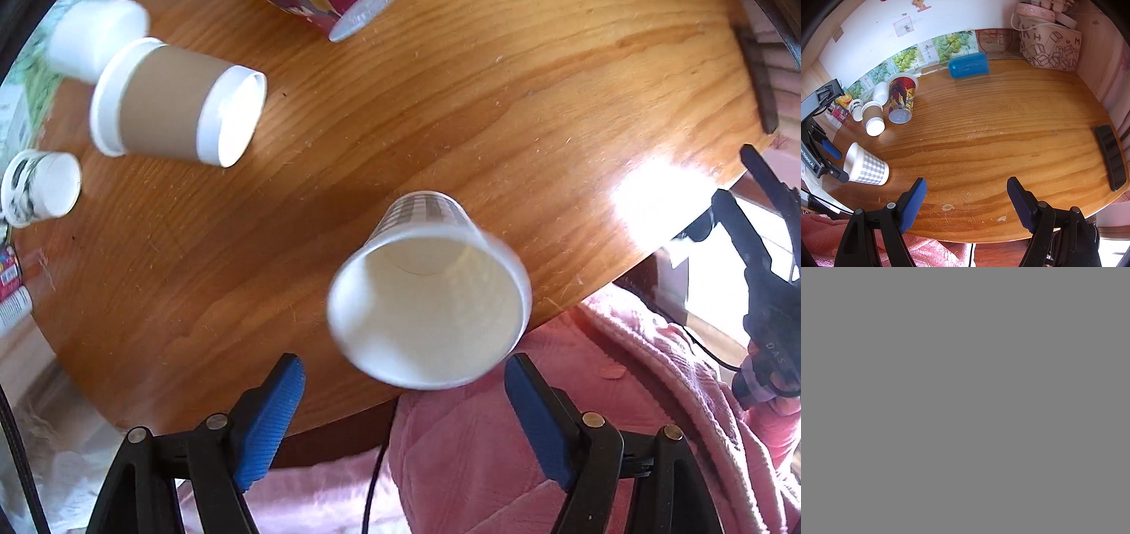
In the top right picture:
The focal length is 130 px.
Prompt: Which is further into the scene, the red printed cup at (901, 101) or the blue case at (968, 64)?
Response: The blue case, by depth.

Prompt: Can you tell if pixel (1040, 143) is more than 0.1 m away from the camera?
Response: Yes

